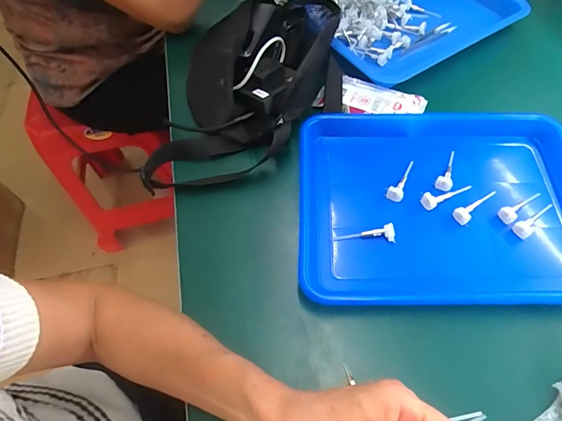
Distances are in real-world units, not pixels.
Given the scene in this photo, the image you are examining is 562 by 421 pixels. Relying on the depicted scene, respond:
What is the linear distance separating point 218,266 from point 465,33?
1.754 ft

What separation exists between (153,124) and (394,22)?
0.525 m

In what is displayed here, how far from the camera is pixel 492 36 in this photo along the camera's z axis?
1.845 feet

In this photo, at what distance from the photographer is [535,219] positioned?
0.398m

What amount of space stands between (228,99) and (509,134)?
0.376 m

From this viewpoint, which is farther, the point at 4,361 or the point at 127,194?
the point at 127,194

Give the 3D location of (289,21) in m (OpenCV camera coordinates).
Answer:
(0.015, -0.302, 0.589)

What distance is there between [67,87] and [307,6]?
0.482 meters

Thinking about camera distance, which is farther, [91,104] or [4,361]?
[91,104]

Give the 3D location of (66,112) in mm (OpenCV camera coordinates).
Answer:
(-442, -203, 811)

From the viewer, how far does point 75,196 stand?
103.8cm

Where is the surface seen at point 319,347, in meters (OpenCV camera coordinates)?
(0.039, 0.134, 0.358)

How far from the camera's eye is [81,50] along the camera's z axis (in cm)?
69.9

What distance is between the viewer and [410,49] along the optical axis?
1.881ft

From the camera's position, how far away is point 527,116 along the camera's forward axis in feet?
1.475

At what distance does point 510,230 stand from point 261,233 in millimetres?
284

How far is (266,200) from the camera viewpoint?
17.56 inches

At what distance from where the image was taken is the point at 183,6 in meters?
0.670

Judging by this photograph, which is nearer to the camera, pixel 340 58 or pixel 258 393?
pixel 258 393

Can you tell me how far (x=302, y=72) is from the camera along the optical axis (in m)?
0.447

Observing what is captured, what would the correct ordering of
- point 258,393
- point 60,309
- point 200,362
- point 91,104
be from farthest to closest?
1. point 91,104
2. point 60,309
3. point 200,362
4. point 258,393

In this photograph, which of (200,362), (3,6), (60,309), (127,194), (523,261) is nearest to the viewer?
(200,362)

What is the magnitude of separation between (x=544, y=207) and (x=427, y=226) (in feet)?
0.480
